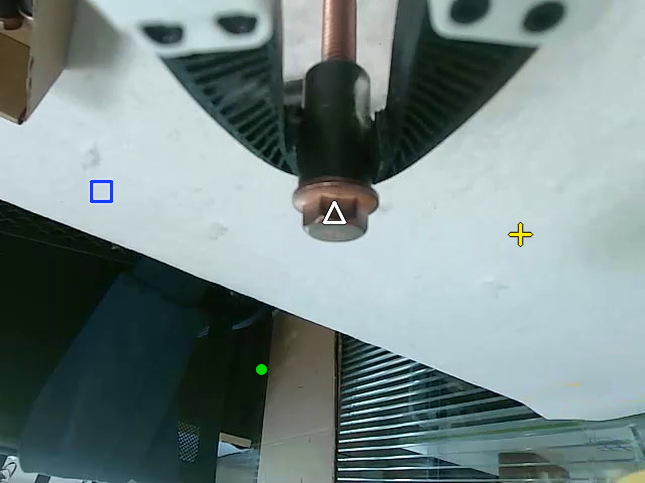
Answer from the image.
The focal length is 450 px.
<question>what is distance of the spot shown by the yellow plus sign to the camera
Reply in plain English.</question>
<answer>The camera is separated from the spot shown by the yellow plus sign by 0.330 metres.</answer>
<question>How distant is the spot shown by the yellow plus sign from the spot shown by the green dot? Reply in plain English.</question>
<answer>As the crow flies, the spot shown by the green dot to the spot shown by the yellow plus sign is 0.935 metres.</answer>
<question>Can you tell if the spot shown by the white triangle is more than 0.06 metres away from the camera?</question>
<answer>yes</answer>
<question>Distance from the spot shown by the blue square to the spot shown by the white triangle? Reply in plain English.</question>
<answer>The estimated distance from the spot shown by the blue square to the spot shown by the white triangle is 0.317 metres.</answer>
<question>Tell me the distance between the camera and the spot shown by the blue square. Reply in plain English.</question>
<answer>The spot shown by the blue square sits 0.368 metres from the camera.</answer>
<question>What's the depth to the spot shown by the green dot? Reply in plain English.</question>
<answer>The image puts the spot shown by the green dot at a depth of 1.158 metres.</answer>
